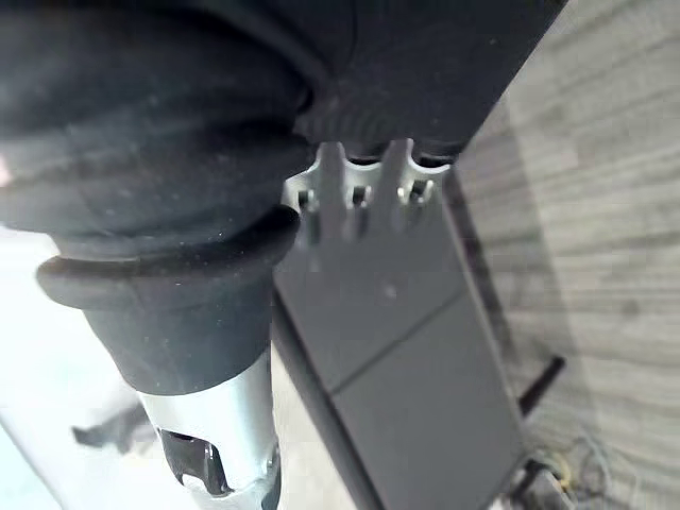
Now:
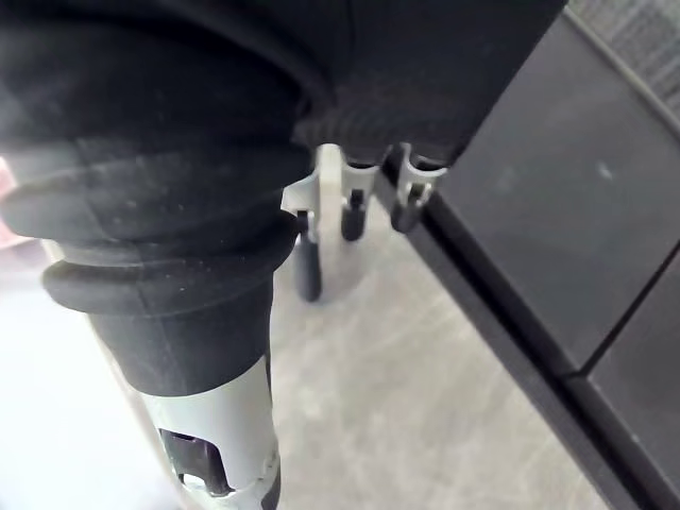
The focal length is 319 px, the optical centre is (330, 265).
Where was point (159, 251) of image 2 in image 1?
on the gripper
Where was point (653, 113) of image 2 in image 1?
[445, 250]
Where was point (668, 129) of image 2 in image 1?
[449, 261]
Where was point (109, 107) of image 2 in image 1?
on the gripper
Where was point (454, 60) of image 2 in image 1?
on the gripper
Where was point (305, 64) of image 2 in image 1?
on the gripper
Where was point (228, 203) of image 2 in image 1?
on the gripper
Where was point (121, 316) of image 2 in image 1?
on the gripper
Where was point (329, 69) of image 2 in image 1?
on the gripper
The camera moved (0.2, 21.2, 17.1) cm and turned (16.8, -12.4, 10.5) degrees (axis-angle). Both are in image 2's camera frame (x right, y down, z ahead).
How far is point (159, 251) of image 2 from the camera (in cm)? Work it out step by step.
Match in image 1: it moves with the camera, so can't triangulate
Depth by eye ≈ 5.1 cm
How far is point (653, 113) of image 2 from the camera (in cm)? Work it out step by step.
Match in image 1: (445, 250)
Lens distortion: too large to triangulate
Depth by eye ≈ 27.9 cm
